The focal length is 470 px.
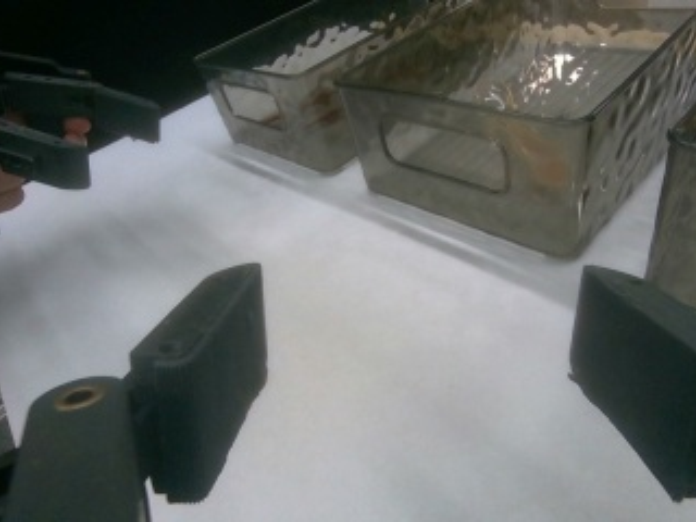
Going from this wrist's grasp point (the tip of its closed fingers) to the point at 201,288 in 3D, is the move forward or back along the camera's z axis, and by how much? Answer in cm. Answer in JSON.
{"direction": "back", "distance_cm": 2.6}

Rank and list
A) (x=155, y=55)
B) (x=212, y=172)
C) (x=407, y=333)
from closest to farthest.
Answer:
(x=407, y=333), (x=212, y=172), (x=155, y=55)

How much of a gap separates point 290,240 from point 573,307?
0.17 metres

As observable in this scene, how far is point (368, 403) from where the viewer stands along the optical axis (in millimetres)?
201

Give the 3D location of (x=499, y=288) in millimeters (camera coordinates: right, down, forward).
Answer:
(74, 13, 229)

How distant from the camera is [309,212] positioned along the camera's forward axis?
1.061ft

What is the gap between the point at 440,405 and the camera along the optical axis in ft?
0.63

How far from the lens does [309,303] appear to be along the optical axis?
0.842 feet

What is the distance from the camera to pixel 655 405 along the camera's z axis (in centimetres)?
7.1

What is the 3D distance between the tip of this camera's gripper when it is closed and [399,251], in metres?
0.16

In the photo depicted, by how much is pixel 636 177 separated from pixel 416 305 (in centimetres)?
13.8

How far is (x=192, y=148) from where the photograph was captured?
0.45m

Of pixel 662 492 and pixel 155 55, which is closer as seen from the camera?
pixel 662 492

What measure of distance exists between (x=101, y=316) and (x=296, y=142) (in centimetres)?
17.6

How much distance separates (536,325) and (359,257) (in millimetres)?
106

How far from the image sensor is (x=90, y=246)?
36.5 centimetres

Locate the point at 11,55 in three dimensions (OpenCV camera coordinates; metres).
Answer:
(-0.203, -0.125, 0.296)

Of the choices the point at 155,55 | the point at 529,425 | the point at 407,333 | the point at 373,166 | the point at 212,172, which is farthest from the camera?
the point at 155,55

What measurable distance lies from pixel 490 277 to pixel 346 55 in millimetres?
182

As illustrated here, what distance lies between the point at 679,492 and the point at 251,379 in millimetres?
70

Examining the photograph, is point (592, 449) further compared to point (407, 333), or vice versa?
point (407, 333)

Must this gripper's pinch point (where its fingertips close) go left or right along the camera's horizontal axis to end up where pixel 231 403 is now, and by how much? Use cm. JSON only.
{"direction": "left", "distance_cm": 3.4}

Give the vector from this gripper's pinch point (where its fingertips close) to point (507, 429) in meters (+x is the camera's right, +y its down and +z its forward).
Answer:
(0.045, 0.057, 0.064)

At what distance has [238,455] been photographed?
199 mm

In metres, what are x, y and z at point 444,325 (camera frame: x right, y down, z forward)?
(0.046, 0.030, 0.221)

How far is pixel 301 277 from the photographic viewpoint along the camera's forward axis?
0.902ft
